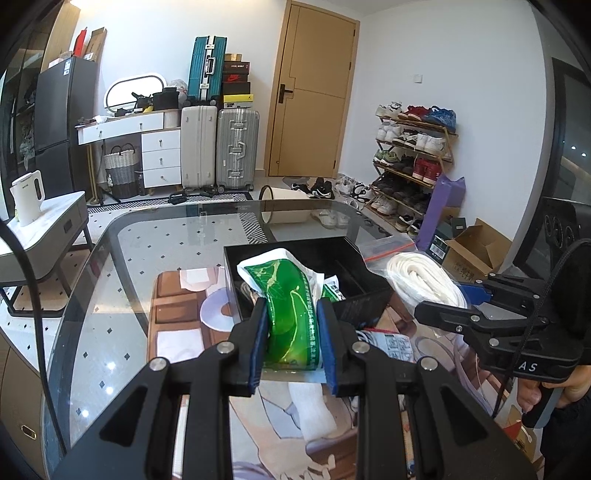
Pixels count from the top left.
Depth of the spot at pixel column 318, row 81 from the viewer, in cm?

Around 202.1 cm.

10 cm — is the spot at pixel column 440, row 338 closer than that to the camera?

no

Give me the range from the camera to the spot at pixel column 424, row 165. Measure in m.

The spot at pixel column 424, row 165 sits about 1.344 m away.

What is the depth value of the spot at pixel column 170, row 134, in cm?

Its depth is about 147.4 cm.

